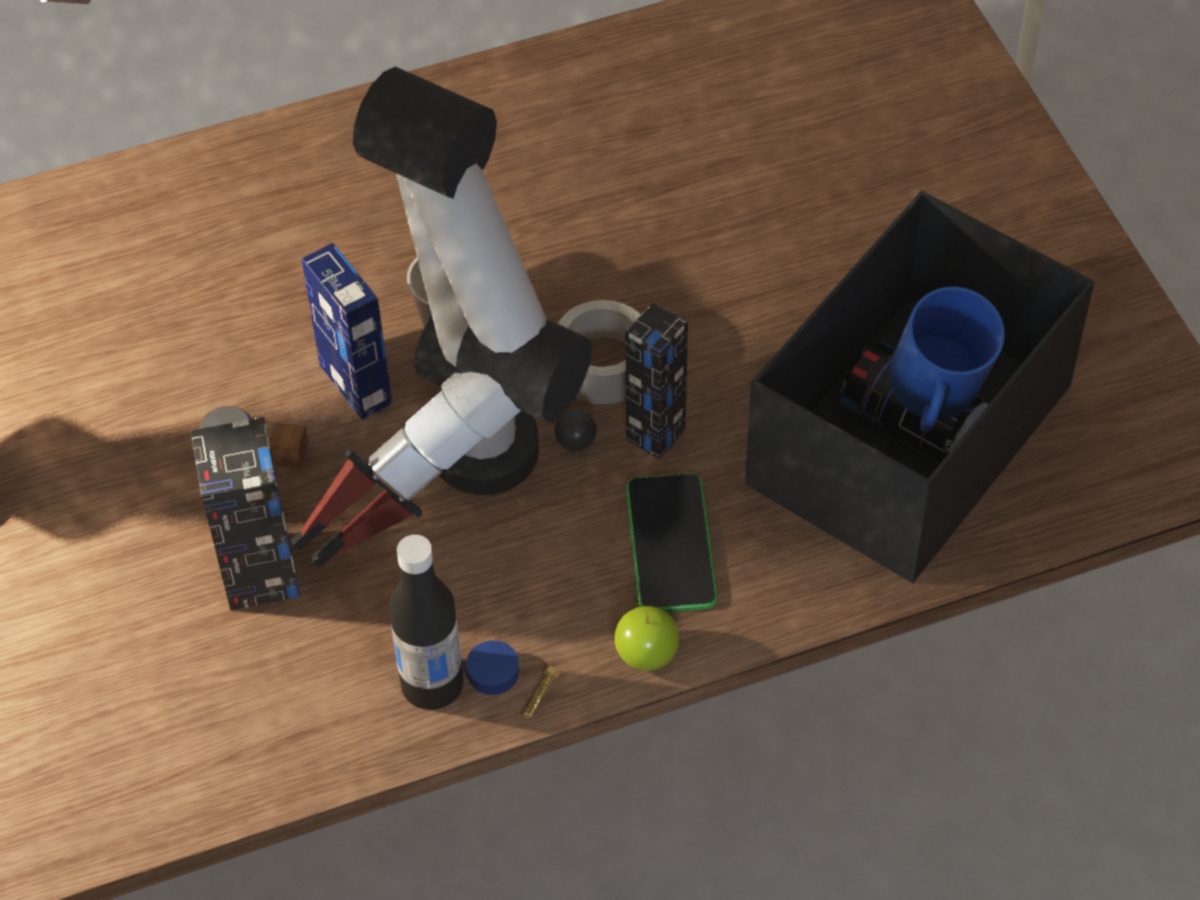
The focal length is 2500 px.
Prompt: Tell me the distance from the camera to the ball @ (575, 430). Answer in m. Just the number.
Response: 2.51

Prompt: Give me the range from the camera to the spot at (570, 56). Answer in m. Just the number.
Response: 2.87

Prompt: Give the depth of the box @ (656, 380) relative to the camera. Answer in m. Just the number.
Response: 2.43

Prompt: Find the distance between the cap @ (492, 667) and the camera. Answer in m. Just the number.
Response: 2.38

